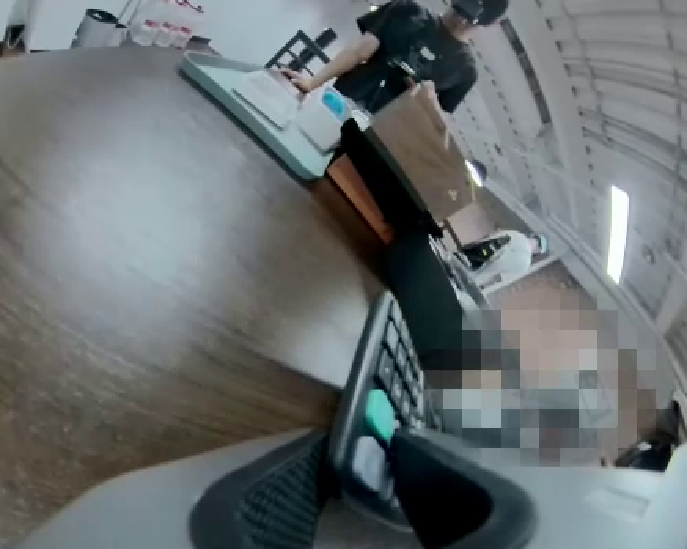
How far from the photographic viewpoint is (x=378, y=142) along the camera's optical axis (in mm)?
329

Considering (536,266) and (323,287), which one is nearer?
(323,287)

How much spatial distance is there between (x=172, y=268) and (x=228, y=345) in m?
0.052

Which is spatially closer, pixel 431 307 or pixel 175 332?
pixel 175 332

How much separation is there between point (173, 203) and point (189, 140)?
0.270 feet

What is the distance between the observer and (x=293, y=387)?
13.3cm

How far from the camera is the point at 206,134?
0.649 ft

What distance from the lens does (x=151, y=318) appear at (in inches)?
3.64

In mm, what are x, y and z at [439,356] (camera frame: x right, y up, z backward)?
(119, -99, -269)

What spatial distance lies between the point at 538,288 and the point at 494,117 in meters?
2.913

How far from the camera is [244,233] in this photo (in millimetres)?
173

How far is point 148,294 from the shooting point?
0.317 ft

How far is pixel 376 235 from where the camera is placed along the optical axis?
0.442 metres

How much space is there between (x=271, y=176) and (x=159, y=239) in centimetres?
16.1

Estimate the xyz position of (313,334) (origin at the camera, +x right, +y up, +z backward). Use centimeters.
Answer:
(-2.3, -4.4, -17.3)

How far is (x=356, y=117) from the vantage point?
53.2 cm

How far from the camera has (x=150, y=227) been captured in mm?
114

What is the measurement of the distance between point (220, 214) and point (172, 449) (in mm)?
148

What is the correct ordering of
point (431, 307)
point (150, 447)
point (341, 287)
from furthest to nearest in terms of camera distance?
point (431, 307), point (341, 287), point (150, 447)

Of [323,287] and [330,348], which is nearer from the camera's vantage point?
[330,348]

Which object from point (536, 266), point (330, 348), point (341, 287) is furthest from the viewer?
point (536, 266)

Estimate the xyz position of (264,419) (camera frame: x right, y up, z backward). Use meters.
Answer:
(-0.043, -0.075, -0.107)

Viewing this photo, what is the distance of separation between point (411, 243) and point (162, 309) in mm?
339
